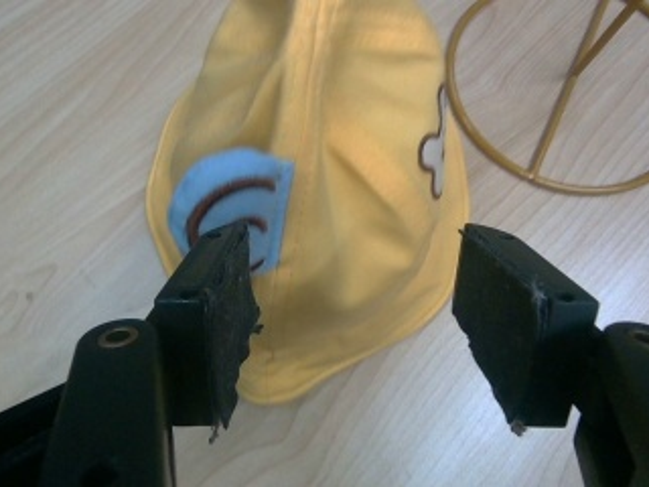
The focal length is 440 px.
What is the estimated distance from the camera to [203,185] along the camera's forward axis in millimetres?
144

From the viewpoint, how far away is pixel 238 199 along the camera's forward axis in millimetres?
144

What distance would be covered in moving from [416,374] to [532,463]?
2.85 inches

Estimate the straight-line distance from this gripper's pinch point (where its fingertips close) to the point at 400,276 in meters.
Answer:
0.078

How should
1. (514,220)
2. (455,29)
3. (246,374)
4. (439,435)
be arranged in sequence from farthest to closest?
1. (455,29)
2. (514,220)
3. (439,435)
4. (246,374)

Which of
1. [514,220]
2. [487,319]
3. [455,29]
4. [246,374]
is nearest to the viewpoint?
[487,319]

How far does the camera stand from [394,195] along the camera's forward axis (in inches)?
6.76

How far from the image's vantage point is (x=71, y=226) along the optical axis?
261 millimetres

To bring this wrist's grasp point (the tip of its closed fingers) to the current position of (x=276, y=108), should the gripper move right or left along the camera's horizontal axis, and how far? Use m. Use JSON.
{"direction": "left", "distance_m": 0.022}

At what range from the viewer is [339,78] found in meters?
0.163

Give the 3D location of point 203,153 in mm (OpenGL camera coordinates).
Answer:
(-46, 34, -165)

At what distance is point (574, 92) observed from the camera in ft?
0.930

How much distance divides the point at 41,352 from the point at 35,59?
7.64 inches

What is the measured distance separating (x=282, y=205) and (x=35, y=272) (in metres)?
0.193

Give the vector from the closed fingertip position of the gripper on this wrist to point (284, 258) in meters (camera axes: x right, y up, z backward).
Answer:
(-0.021, 0.002, -0.039)

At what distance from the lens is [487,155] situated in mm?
272

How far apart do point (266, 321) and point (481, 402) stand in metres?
0.135

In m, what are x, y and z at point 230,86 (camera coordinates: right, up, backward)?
(-0.038, 0.064, -0.177)

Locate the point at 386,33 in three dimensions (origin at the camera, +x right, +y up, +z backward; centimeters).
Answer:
(2.4, 8.0, -16.9)

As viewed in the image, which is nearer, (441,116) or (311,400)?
(441,116)

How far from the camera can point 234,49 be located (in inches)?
7.48

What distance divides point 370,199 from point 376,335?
0.087 m

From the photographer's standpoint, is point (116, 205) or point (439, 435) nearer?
point (439, 435)

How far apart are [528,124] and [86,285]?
0.285m

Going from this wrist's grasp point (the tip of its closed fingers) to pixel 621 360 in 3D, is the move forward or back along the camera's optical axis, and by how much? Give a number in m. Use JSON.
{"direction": "back", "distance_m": 0.050}

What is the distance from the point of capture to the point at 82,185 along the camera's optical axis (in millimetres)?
267
